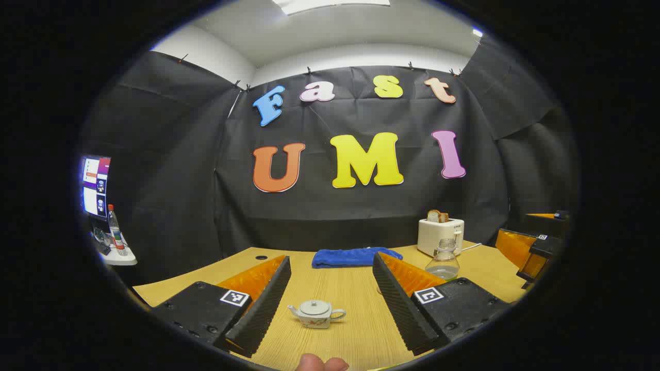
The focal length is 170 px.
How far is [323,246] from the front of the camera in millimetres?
739

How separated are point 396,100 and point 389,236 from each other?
2.792 ft

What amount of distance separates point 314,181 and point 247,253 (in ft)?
1.710

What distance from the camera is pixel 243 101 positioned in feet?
2.988

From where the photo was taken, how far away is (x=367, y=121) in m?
0.793

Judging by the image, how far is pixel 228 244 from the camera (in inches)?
31.37

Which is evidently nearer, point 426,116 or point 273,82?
point 426,116

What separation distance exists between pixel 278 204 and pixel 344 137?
0.513 meters

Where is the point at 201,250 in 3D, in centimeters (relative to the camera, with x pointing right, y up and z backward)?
(-71.2, -38.4, -64.4)

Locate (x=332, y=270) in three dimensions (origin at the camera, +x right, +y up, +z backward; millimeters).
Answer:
(9, -322, -515)

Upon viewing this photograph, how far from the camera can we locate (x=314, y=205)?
2.527 ft

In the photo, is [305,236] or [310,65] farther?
[310,65]

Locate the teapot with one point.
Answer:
[317, 314]

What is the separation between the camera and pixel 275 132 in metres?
0.881

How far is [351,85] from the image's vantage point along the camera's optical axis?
85.1cm

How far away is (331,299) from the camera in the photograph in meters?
0.319

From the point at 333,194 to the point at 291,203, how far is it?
0.705ft

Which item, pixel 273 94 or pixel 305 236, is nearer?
pixel 305 236
